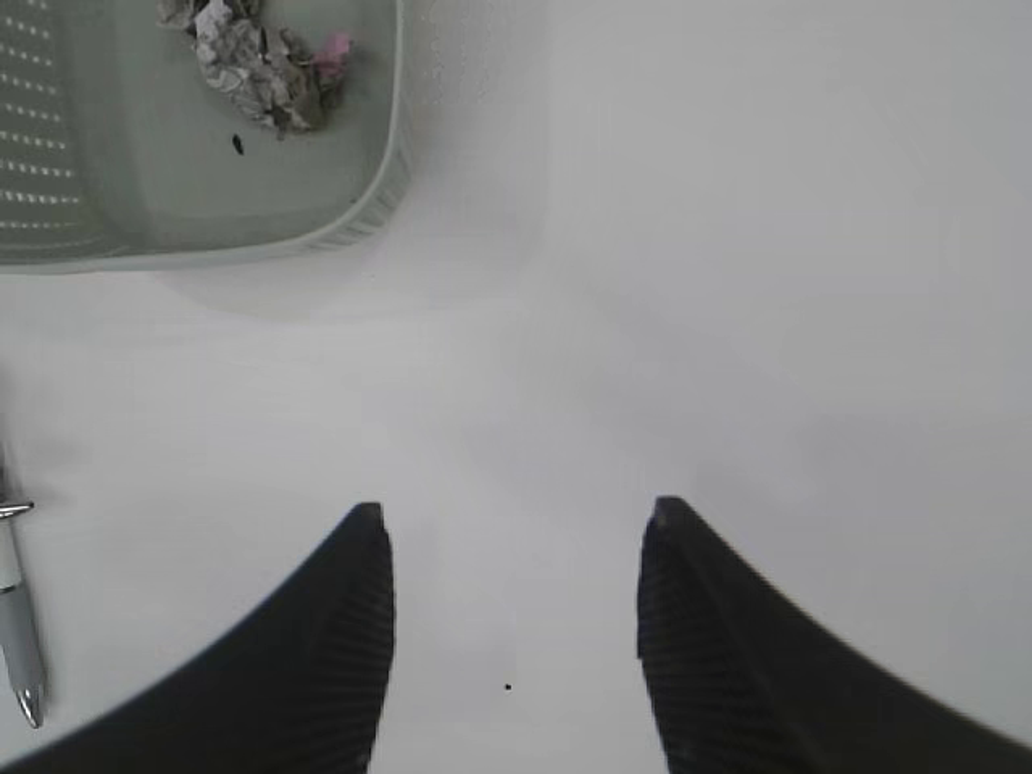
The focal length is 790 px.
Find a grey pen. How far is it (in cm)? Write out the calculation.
Pixel: (20, 640)
Endpoints: (11, 503), (26, 718)
Span in the image = √((26 - 11)² + (718 - 503)²) = 216 px
Actual span ≈ 8.5 cm
Depth = focal length · actual span / span in the image = 790 · 8.5 / 216 = 31.1 cm
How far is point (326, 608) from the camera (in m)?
0.086
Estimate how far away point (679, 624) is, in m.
0.096
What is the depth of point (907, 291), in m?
0.305
